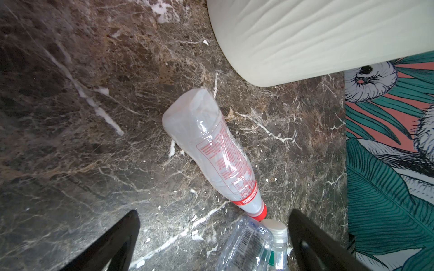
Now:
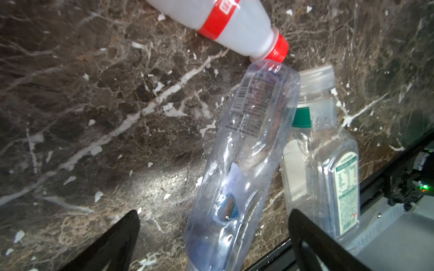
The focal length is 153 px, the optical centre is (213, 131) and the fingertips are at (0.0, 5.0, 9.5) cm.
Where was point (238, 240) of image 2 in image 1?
out of view
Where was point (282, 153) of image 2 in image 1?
out of view
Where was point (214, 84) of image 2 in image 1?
[223, 219]
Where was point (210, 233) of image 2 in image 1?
out of view
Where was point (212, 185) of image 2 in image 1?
out of view
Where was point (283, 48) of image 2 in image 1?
[265, 211]
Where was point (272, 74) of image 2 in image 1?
[261, 235]
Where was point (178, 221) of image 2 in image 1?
out of view
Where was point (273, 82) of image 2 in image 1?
[262, 240]
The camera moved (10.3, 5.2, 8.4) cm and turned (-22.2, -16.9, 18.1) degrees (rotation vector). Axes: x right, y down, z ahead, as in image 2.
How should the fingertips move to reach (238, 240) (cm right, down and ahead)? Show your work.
In image 1: out of view, so can't triangulate
Estimated depth ≈ 11.2 cm
Right of the camera ≈ 1.9 cm
Down from the camera ≈ 7.5 cm
Offset = (right, down, depth) - fingertips = (1.9, 7.5, 11.2) - (0.0, 5.0, 9.5) = (1.9, 2.5, 1.7) cm
Between the fingers? no
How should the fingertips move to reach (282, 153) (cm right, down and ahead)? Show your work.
In image 1: out of view, so can't triangulate
Estimated depth ≈ 12.0 cm
Right of the camera ≈ 5.5 cm
Down from the camera ≈ 1.6 cm
Offset = (right, down, depth) - fingertips = (5.5, 1.6, 12.0) - (0.0, 5.0, 9.5) = (5.5, -3.4, 2.5) cm
Between the fingers? no
